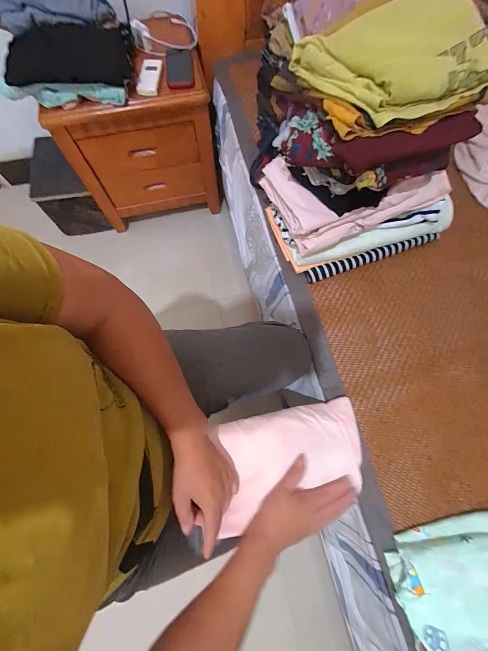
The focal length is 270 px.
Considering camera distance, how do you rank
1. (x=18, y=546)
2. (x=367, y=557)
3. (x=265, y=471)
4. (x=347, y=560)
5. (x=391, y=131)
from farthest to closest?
1. (x=347, y=560)
2. (x=367, y=557)
3. (x=265, y=471)
4. (x=391, y=131)
5. (x=18, y=546)

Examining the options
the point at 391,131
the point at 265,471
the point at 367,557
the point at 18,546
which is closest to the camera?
the point at 18,546

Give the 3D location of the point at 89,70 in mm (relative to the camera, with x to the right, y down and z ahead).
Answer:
(-478, -787, 836)

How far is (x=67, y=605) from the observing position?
0.565 feet

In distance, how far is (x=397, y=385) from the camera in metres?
0.524

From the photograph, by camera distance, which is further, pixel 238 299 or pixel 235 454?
pixel 238 299

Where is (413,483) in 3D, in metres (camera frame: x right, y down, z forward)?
(0.296, 0.275, 0.472)

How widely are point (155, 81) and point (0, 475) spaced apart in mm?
1038

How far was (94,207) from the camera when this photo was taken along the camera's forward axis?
1100 mm

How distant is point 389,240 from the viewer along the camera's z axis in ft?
1.877

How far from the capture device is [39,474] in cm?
18.0

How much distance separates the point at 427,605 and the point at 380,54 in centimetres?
78.4

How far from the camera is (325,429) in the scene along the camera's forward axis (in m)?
0.458

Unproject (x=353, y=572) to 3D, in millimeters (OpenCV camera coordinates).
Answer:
(224, 507, 555)

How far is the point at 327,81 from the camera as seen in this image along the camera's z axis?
0.335 meters

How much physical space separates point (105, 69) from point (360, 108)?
933 millimetres

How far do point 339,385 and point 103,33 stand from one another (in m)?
1.127

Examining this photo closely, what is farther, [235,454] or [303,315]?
[303,315]

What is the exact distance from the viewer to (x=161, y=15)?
905 millimetres

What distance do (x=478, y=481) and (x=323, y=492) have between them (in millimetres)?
299

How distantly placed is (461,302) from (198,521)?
65.9 cm

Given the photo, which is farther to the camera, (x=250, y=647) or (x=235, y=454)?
(x=250, y=647)

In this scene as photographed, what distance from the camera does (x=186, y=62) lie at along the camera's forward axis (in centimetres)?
84.3
